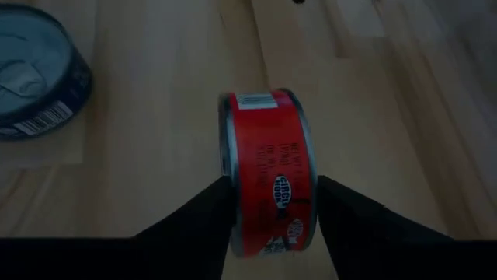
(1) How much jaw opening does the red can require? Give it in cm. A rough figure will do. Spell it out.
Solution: three centimetres
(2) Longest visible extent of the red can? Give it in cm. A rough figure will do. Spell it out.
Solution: six centimetres
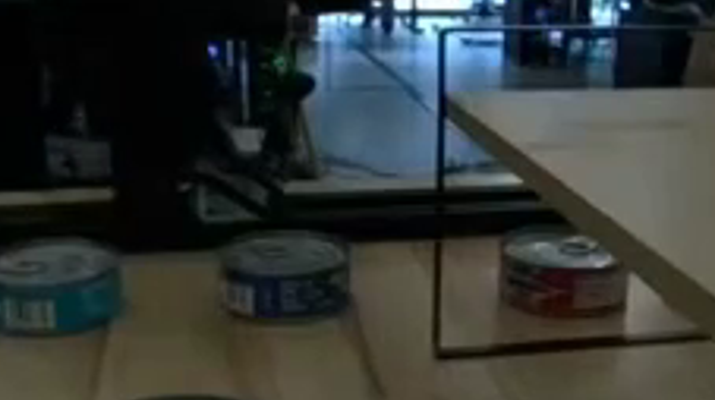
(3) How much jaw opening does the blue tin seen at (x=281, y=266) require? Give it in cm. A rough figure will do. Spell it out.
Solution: seven centimetres
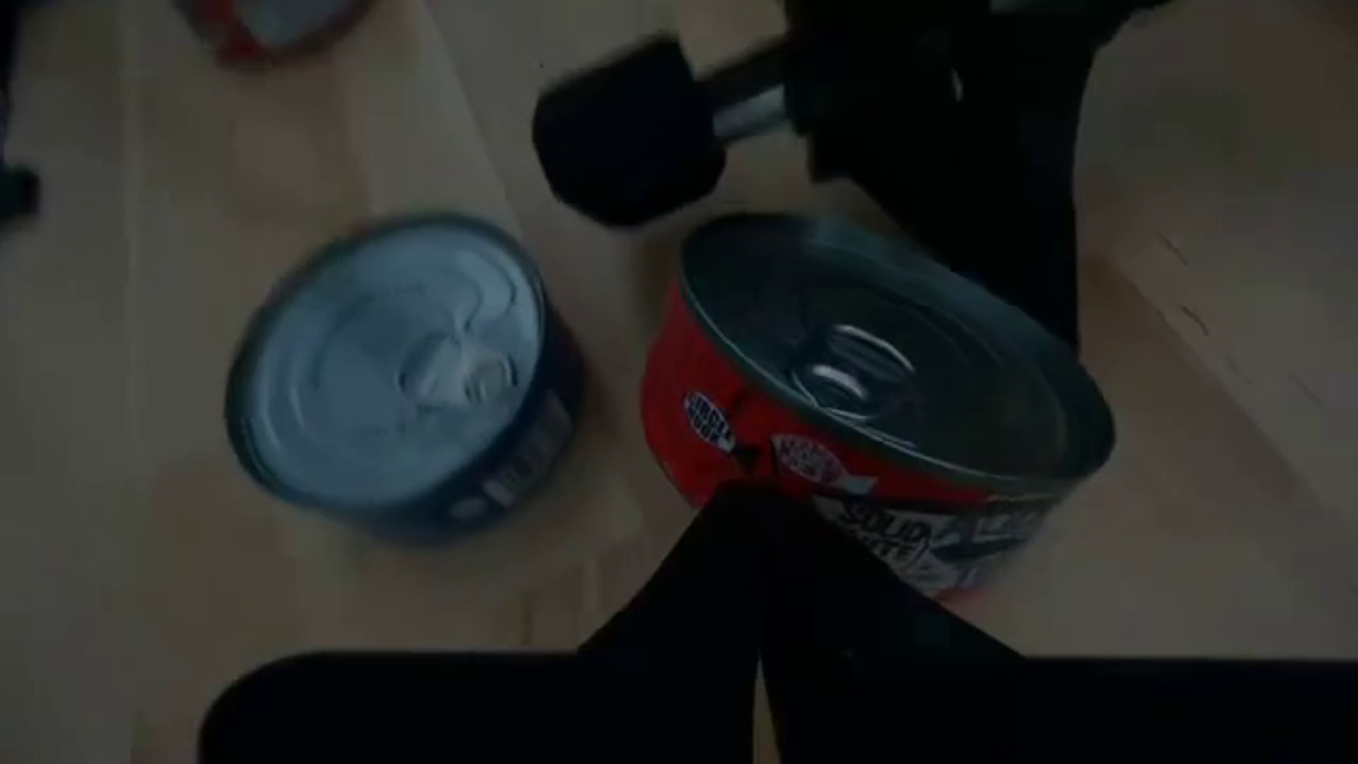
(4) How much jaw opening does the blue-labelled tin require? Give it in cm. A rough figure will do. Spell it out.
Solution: nine centimetres
